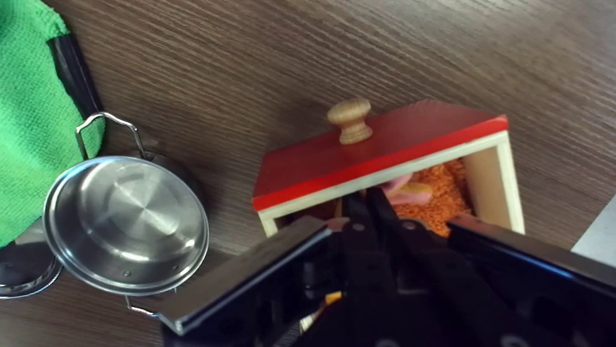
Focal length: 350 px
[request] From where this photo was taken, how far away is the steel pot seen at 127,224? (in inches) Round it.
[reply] 10 in.
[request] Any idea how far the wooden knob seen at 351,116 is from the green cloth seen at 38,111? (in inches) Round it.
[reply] 8 in.
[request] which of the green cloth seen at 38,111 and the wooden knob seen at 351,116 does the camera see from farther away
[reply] The green cloth.
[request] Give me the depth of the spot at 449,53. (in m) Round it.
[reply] 0.23 m.
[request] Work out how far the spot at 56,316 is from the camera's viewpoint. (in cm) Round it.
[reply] 29 cm.
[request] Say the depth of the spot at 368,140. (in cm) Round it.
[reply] 19 cm.
